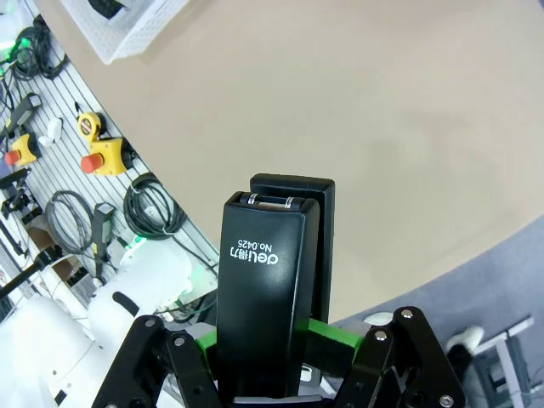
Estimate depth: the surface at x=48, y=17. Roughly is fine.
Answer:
~38 cm
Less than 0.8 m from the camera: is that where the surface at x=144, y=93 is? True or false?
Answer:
True
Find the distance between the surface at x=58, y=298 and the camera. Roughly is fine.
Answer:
~79 cm
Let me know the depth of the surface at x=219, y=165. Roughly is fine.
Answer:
~42 cm
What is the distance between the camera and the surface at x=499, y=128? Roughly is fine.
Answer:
~30 cm
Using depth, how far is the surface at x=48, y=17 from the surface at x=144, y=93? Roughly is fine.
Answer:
~30 cm
